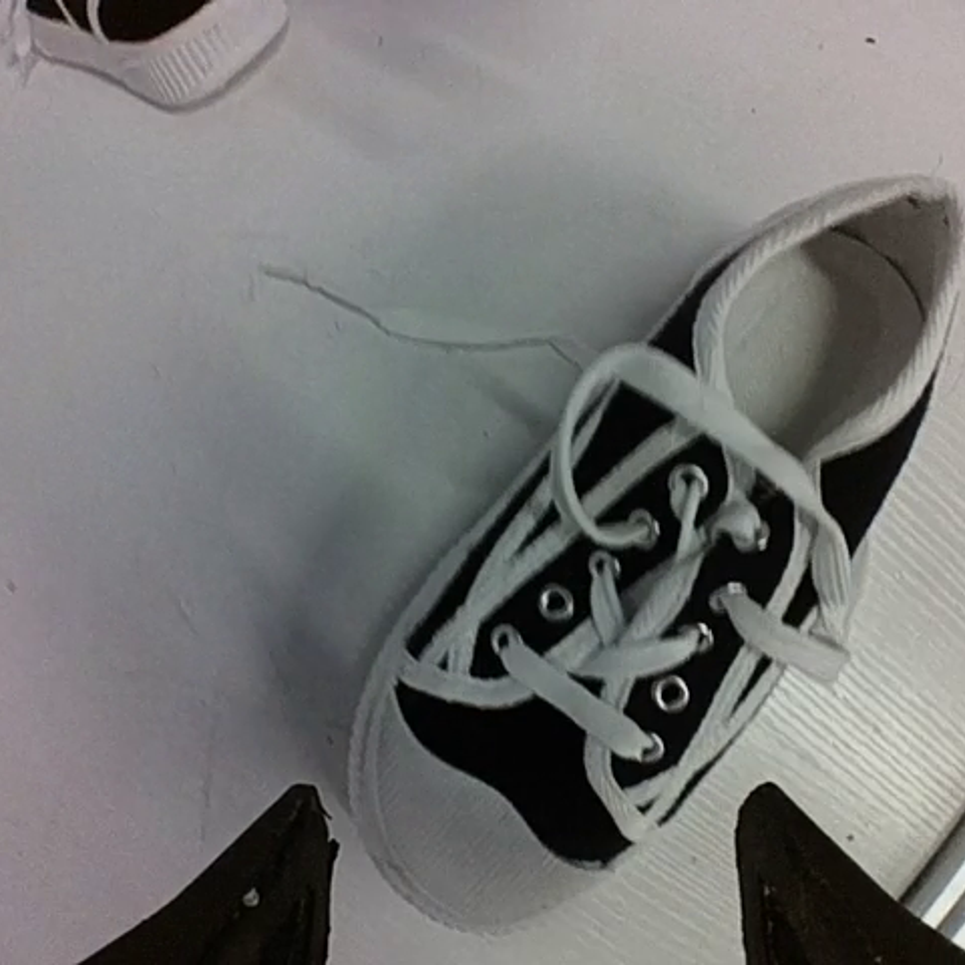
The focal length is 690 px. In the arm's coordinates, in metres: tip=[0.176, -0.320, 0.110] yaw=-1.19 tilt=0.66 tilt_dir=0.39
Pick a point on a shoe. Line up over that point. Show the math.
Shoe: pixel (584, 654)
Spot straight below the gripper: (546, 741)
Offset right in the image ≈ 0.010 m
Offset up in the image ≈ 0.022 m
Image right, in the arm's axes = (cos(yaw), sin(yaw)) = (cos(-1.19), sin(-1.19)) = (0.372, -0.928)
Image up, in the arm's axes = (-sin(yaw), cos(yaw)) = (0.928, 0.372)
Move = offset right × image right + offset up × image up = 0.010 × (0.372, -0.928) + 0.022 × (0.928, 0.372) = (0.024, -0.001) m
Target = tip + move = (0.176, -0.320) + (0.024, -0.001) = (0.200, -0.321) m
Distance to move = √(0.024² + (-0.001)²) = 0.024 m
Lined up to begin with (within 0.02 m)? 0.024 ≥ 0.02, so no
